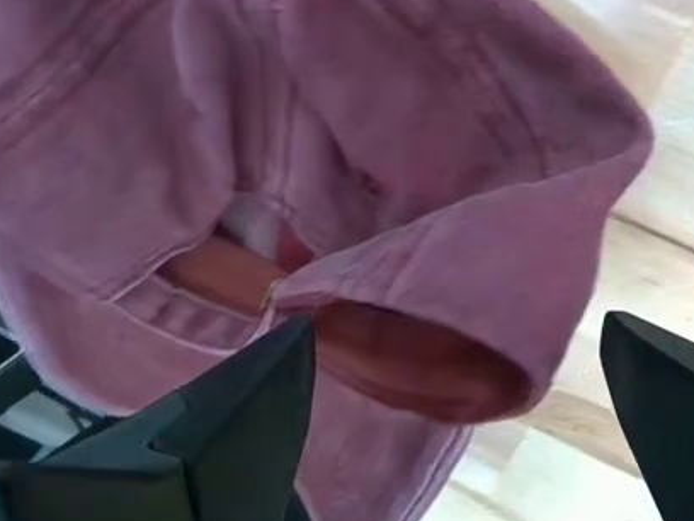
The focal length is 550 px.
From the viewpoint of this photo, the surface at [50, 131] is 6 inches away.
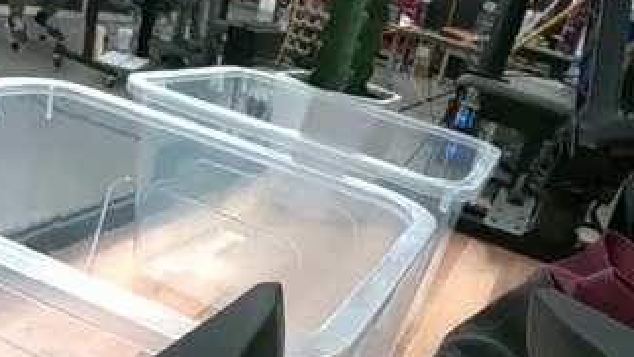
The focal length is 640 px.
From the viewpoint of this photo, the surface at [87, 308] is 8 inches away.
